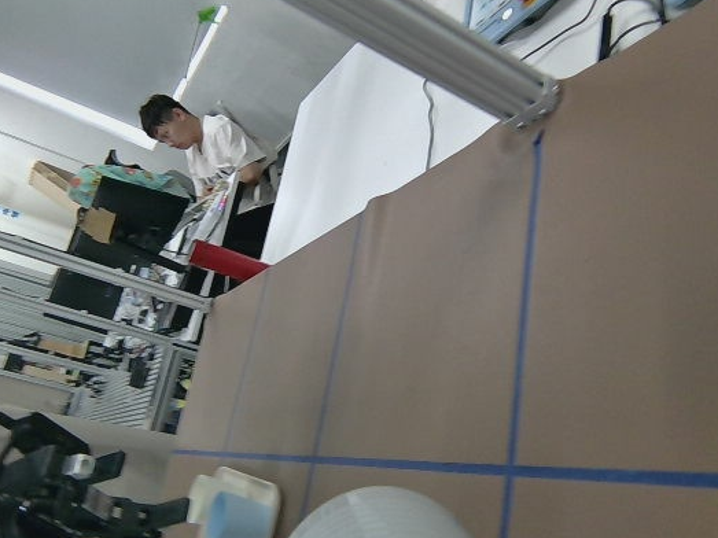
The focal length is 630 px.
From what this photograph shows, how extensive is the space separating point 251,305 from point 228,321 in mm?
151

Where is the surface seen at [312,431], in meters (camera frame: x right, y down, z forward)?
(-0.069, 0.242, 0.936)

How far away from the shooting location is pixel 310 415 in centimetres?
96.0

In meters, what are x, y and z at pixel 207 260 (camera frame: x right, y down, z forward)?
(-0.374, -0.022, 1.563)

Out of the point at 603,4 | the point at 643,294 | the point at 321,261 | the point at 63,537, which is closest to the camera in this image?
the point at 643,294

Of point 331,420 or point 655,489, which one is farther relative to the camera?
point 331,420

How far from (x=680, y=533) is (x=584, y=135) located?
0.374 m

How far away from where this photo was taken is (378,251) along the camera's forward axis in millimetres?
941

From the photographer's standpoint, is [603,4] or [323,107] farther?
[323,107]

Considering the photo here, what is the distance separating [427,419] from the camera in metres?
0.703

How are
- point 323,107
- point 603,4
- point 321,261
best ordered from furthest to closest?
point 323,107
point 321,261
point 603,4

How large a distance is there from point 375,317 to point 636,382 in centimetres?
43.8

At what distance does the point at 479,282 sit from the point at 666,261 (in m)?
0.228

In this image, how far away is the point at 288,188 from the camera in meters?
1.792

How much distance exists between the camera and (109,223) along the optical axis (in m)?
2.359

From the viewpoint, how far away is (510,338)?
0.631 metres

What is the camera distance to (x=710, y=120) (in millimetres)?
511

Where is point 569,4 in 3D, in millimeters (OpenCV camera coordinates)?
(294, -371, 906)

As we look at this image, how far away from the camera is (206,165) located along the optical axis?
293.3 centimetres

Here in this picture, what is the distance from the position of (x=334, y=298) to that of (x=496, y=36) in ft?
1.586

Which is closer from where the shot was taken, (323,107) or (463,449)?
(463,449)

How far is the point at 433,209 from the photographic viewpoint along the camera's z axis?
0.845 m

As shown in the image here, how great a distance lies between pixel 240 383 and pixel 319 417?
0.396m
